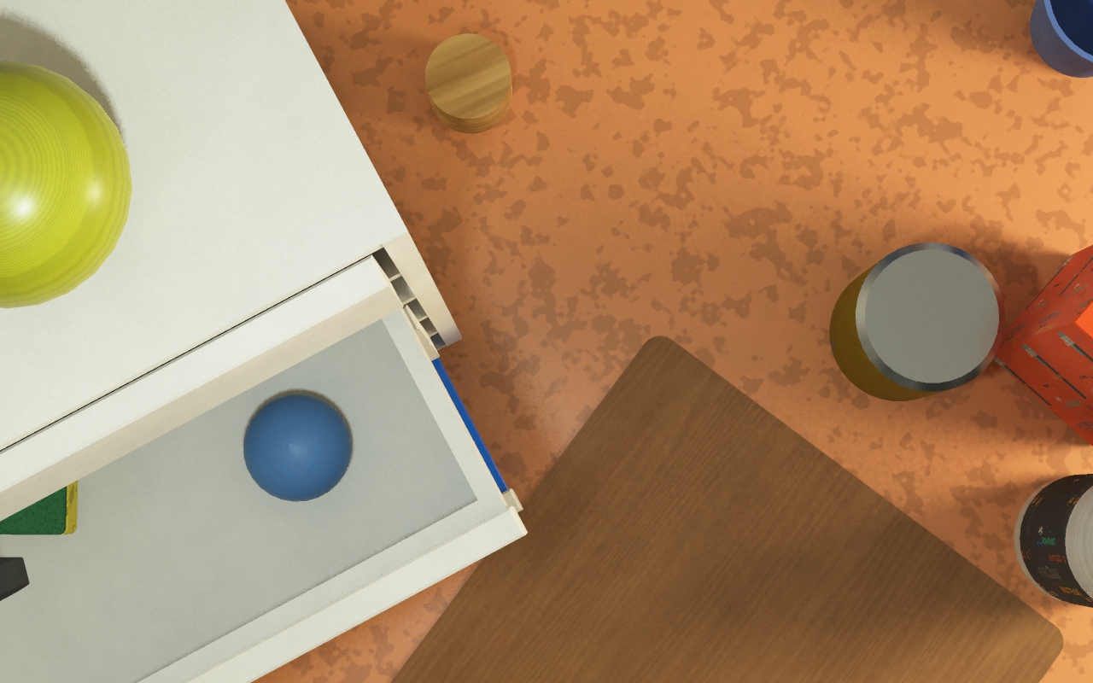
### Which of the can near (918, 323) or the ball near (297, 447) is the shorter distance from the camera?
the ball

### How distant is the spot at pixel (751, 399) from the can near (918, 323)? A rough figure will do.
about 5 inches

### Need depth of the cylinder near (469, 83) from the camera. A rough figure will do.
about 46 inches

